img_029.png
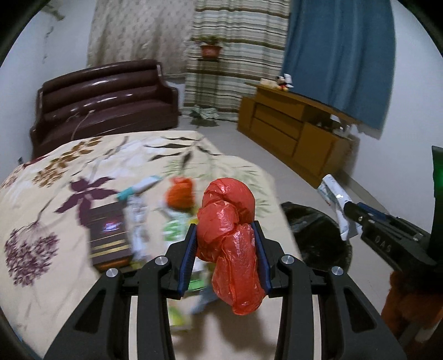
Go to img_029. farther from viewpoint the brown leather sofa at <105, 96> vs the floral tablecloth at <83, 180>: brown leather sofa
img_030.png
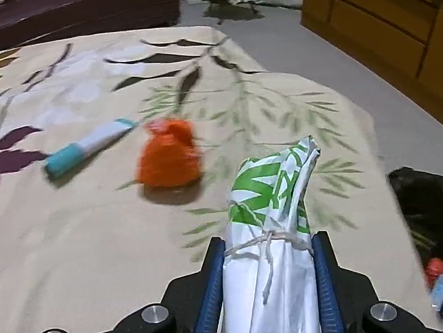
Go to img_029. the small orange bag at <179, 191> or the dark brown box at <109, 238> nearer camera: dark brown box
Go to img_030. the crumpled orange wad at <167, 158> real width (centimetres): 4.0
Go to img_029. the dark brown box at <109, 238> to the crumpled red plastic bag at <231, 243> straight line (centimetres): 14.8
